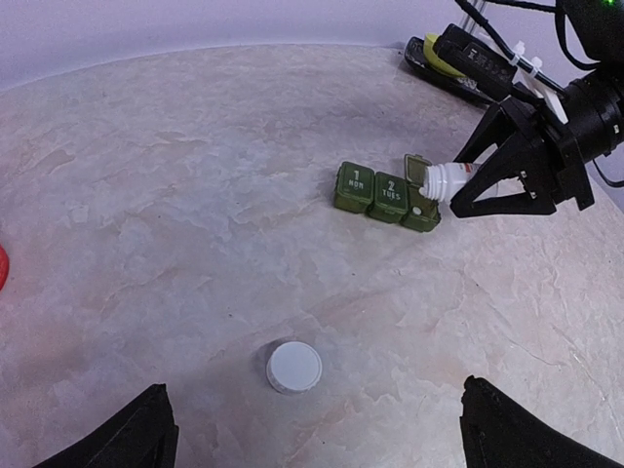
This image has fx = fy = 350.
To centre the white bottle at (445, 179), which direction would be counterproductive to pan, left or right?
left
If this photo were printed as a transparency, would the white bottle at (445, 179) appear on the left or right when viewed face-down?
left
